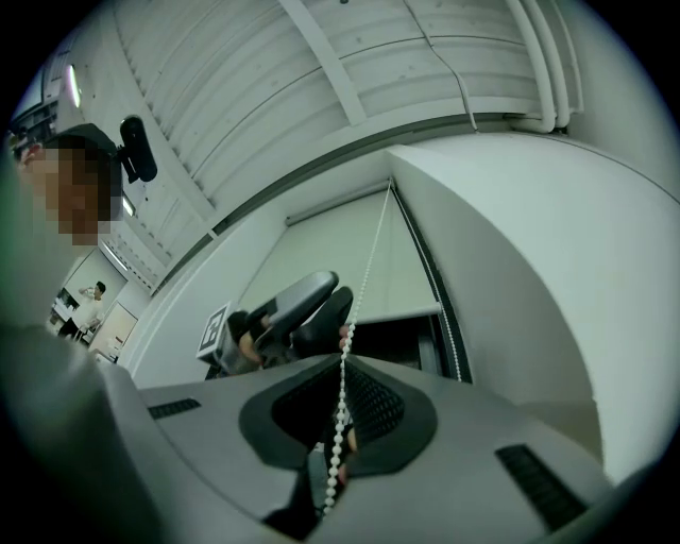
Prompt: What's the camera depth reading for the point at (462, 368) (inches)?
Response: 8.1

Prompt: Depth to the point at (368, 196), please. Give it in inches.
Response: 34.6

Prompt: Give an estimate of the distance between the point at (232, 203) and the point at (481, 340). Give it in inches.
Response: 65.5

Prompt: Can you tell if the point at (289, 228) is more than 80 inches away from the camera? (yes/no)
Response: No

